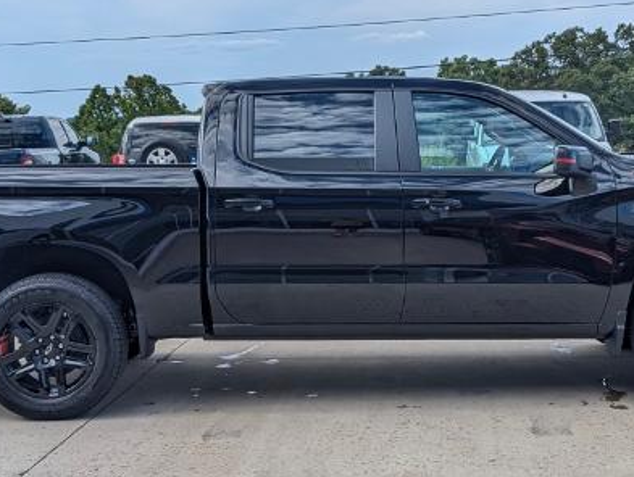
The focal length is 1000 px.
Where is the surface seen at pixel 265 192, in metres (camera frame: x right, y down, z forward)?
(-0.29, -0.26, 5.63)

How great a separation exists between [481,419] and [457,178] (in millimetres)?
1362

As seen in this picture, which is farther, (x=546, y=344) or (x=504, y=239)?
(x=546, y=344)

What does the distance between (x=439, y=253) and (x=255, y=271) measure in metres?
1.04

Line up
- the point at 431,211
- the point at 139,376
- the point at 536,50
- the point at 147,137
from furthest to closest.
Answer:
the point at 536,50 → the point at 147,137 → the point at 139,376 → the point at 431,211

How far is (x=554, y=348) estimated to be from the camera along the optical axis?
737cm

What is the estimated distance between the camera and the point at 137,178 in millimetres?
5729

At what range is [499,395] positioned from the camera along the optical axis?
613 cm

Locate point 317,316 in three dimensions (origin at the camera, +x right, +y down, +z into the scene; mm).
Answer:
(1, 446, 5725)

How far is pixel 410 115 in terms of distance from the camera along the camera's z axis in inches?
227

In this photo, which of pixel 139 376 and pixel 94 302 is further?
pixel 139 376

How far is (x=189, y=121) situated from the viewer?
1449 cm

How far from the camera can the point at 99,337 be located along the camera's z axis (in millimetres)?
5722

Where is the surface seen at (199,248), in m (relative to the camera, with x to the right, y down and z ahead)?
(-0.67, 0.06, 5.67)

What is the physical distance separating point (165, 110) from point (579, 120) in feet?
88.0

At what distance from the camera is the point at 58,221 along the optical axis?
18.6 feet

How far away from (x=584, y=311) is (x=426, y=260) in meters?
0.96

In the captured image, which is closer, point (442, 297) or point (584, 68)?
point (442, 297)

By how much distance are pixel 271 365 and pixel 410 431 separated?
1.91m

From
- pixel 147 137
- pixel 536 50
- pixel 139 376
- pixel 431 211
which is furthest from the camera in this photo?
pixel 536 50

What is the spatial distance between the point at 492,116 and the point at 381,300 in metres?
1.25

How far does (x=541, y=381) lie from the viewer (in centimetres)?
646

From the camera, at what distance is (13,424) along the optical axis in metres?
5.83
